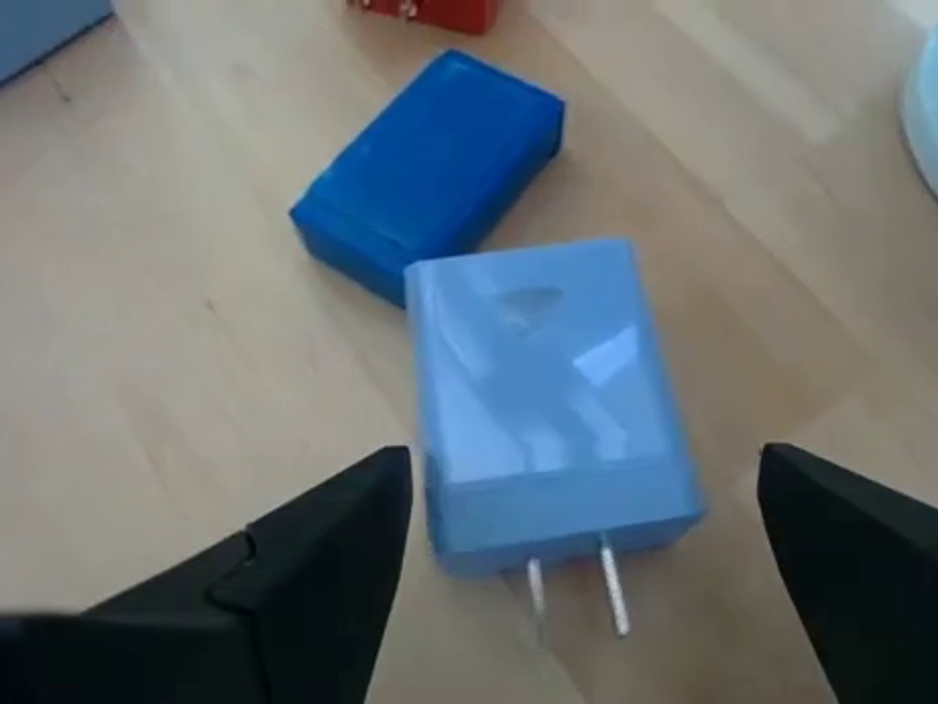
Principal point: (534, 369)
Question: With axes x forward, y left, z up, give the vector in cm that goes from the camera to the lavender-blue charger.
Answer: (11.4, -0.4, -0.6)

